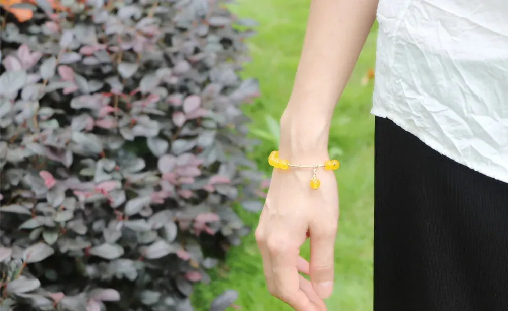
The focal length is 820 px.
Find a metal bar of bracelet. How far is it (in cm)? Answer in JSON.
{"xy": [306, 165], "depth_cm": 80.1}
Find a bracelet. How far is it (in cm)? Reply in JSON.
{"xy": [287, 165], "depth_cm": 80.6}
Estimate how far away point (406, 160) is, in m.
0.78
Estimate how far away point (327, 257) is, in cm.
83.2
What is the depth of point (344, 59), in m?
0.79
